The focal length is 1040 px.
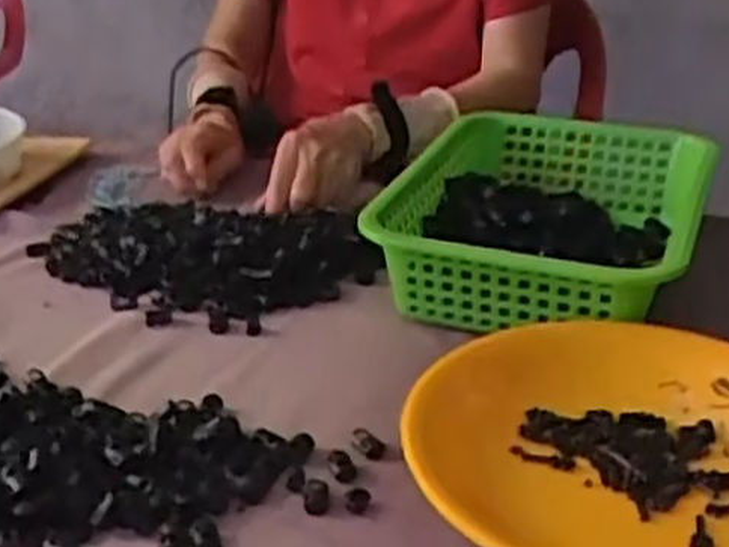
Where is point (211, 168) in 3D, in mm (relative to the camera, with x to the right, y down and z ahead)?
(-152, -105, 1027)

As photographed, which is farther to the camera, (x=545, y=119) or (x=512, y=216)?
(x=545, y=119)

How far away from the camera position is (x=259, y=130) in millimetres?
1103

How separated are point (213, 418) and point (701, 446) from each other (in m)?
0.286

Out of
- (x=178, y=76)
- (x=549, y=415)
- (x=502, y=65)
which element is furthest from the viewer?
(x=178, y=76)

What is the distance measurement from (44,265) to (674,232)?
52.1 cm

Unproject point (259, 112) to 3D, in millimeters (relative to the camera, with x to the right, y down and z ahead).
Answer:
(-113, -173, 1116)

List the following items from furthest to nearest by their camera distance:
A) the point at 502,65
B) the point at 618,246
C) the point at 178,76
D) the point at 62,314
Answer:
the point at 178,76 > the point at 502,65 > the point at 618,246 > the point at 62,314

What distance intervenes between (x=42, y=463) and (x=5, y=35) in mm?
1161

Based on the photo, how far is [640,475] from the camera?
0.581 m

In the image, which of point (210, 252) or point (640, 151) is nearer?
point (210, 252)

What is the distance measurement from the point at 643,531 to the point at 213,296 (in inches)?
14.57

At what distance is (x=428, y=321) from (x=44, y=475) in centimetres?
29.3

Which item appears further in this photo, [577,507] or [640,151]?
[640,151]

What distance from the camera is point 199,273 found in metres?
0.792

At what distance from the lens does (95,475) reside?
564 mm

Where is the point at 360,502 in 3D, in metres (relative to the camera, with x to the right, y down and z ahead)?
(-0.002, 0.124, 0.567)

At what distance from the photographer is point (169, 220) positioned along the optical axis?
840 millimetres

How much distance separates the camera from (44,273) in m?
0.821

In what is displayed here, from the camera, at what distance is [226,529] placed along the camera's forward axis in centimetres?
55.0

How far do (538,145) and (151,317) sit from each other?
390 millimetres

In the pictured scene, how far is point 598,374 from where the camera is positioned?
2.135 ft

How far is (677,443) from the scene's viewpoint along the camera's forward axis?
1.998 ft
